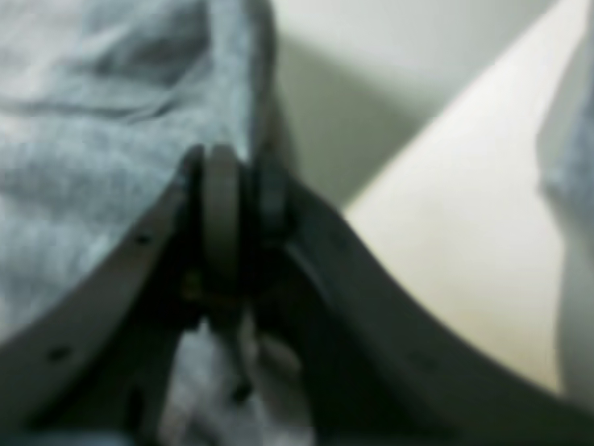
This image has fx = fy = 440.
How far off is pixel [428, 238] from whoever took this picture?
It's roughly 16.7 centimetres from the lens.
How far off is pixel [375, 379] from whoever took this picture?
It's roughly 5.9 centimetres from the lens.
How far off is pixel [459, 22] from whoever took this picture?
It's roughly 17.4 centimetres from the lens.
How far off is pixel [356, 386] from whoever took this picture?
It's roughly 6.5 centimetres from the lens.
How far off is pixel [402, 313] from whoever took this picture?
It's roughly 6.8 centimetres from the lens.
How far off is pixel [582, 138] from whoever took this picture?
It's roughly 16.9 centimetres from the lens.
